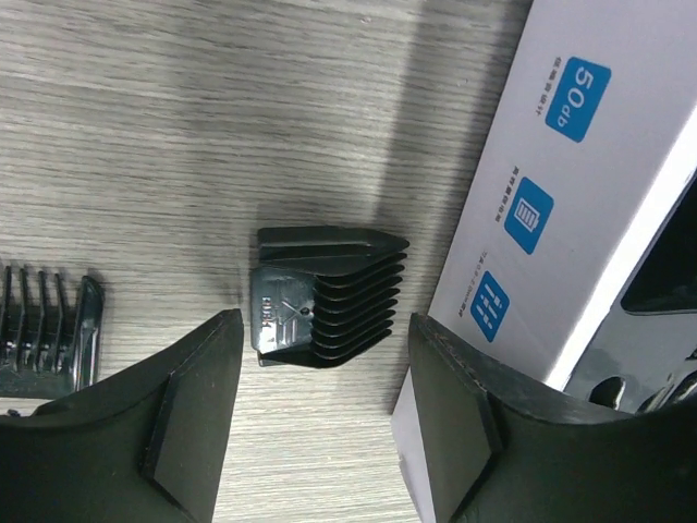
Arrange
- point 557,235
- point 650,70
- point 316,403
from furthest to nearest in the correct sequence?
point 316,403
point 557,235
point 650,70

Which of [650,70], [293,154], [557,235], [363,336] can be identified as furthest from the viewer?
[363,336]

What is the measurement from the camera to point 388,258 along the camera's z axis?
15.3 cm

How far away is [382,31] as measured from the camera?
0.118 m

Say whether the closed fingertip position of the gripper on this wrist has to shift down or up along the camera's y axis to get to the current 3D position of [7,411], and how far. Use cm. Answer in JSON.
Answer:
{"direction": "down", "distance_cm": 3.2}

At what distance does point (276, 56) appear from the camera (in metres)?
0.115

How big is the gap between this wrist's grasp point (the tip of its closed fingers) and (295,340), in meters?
0.013

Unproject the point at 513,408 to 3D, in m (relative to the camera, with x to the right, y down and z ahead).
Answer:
(0.025, 0.022, 0.072)

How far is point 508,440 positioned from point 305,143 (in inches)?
3.64

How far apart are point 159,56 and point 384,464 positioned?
198 millimetres

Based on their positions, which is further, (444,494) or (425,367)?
(425,367)

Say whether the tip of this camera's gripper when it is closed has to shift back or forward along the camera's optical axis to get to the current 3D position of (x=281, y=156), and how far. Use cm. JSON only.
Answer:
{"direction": "back", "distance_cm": 1.9}

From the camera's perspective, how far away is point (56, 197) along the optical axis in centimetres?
12.0

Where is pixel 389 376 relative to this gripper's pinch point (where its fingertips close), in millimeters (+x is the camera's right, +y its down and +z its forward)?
(25, 28, 43)

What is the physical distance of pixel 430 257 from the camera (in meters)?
0.163

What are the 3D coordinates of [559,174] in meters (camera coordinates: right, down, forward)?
(0.048, -0.020, 0.108)

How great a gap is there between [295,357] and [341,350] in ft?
0.052

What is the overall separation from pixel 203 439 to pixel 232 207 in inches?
2.51

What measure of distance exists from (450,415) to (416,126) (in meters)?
0.080

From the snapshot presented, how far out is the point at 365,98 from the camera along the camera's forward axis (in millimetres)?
126

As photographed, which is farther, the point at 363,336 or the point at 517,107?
the point at 363,336

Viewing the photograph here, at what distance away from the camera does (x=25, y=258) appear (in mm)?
127

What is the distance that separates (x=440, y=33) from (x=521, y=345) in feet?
0.271

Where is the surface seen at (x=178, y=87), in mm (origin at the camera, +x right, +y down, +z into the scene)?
(-42, -42, 113)

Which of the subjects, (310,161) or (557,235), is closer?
(557,235)

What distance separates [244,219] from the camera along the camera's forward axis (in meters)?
0.137

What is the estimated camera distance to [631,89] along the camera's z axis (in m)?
0.091
